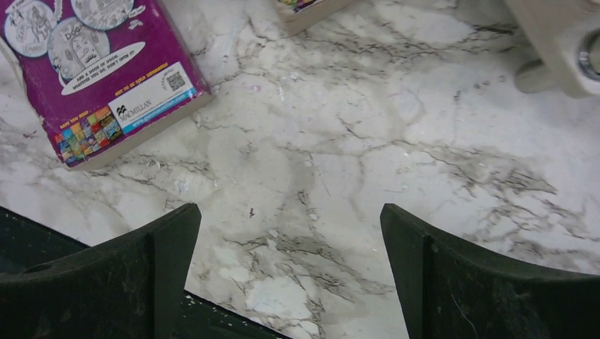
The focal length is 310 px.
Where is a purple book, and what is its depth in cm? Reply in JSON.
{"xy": [111, 79], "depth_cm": 24.1}
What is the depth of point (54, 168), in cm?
28.2
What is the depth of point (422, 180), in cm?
25.2
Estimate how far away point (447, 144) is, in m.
0.25
